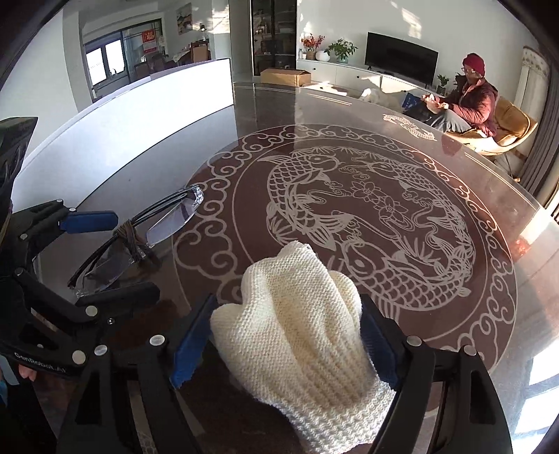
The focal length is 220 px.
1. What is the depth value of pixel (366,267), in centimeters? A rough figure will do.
around 15 centimeters
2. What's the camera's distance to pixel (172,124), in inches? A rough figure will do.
around 11 inches
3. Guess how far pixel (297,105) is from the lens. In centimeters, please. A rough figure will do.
around 36 centimeters
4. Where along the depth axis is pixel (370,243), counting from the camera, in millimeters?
around 159 millimeters
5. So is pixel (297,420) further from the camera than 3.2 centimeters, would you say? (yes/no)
yes
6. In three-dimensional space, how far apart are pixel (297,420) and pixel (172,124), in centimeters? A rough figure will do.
around 39 centimeters
